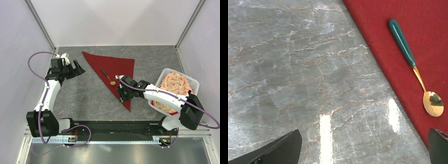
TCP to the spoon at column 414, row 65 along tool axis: 0.209m
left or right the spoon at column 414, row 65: Right
